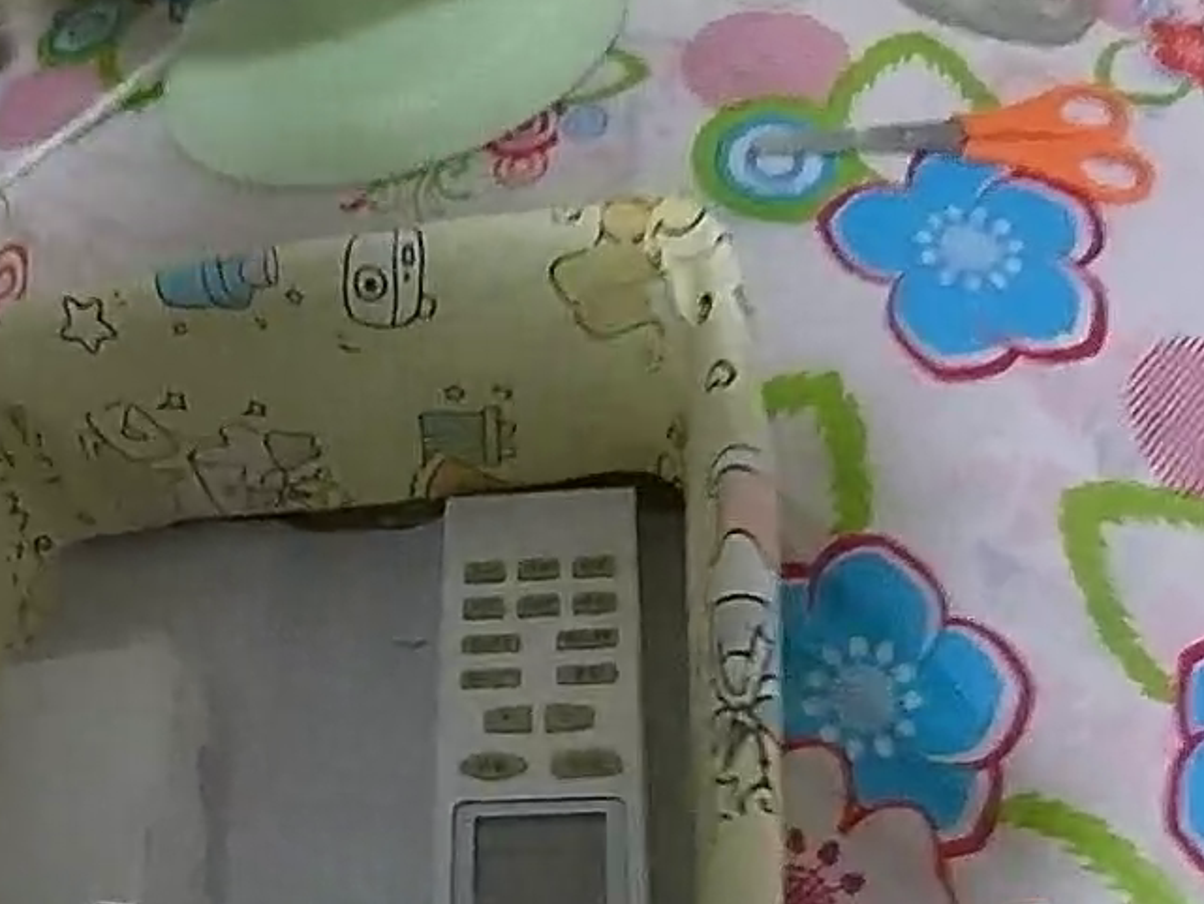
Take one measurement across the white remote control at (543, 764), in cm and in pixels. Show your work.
True size ≈ 4.3 cm
Edge pixels: (437, 767), (645, 763)
Size in the image = √((645 - 437)² + (767 - 763)²) = 208 px
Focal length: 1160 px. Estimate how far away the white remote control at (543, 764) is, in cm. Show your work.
Depth = focal length · true size / size in the image = 1160 · 4.3 / 208 = 24.0 cm
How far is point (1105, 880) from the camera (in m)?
0.232
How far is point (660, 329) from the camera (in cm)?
21.9
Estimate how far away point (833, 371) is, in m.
0.297
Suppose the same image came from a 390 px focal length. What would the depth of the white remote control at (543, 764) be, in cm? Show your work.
Depth = focal length · true size / size in the image = 390 · 4.3 / 208 = 8.1 cm
